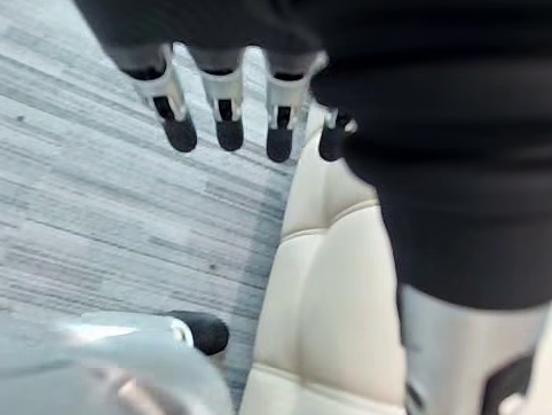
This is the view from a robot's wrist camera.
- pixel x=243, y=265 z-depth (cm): 63.6
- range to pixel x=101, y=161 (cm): 59.7
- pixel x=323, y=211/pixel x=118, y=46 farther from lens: pixel x=323, y=211
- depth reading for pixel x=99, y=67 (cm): 65.4
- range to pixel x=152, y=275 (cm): 56.9
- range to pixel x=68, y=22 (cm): 66.0
